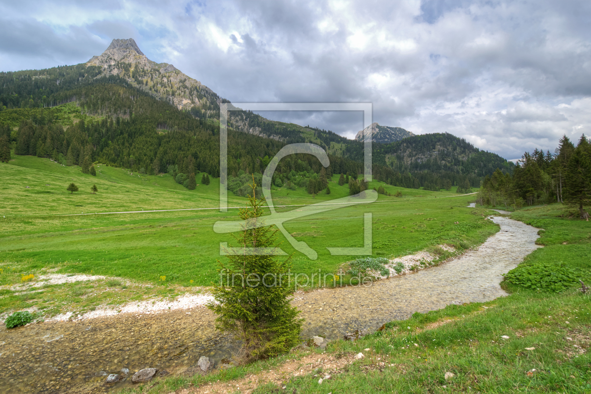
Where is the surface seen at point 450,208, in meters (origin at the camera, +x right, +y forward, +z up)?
(54.55, 79.50, -3.87)

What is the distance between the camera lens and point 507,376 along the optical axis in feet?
18.6

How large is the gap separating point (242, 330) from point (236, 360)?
5.03 feet

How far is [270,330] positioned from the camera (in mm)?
10742

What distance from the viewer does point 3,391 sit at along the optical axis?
31.9 ft

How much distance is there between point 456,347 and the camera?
28.0 ft

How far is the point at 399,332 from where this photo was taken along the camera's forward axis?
11945 millimetres

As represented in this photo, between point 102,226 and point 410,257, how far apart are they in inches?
2334

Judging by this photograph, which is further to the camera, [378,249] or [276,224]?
[276,224]

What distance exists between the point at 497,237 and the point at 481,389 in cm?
4358

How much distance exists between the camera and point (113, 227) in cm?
4756

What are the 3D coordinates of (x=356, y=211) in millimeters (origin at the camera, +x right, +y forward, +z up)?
(20225, 74875, -4882)

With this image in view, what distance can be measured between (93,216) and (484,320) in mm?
77411

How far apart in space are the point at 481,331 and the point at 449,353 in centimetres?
323

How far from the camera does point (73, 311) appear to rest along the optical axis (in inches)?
643

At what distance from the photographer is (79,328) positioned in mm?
14422

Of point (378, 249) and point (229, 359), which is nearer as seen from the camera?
point (229, 359)

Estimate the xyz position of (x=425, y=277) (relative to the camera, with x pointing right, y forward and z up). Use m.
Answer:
(12.88, 22.42, -8.01)

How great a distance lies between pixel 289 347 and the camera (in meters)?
11.4

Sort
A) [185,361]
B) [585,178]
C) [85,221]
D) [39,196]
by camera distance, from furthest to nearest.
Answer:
[39,196] → [85,221] → [585,178] → [185,361]

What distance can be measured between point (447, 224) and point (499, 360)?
151 feet

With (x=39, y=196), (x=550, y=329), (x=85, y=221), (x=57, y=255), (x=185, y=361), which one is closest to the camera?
(x=550, y=329)

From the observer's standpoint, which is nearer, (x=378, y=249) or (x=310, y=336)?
(x=310, y=336)
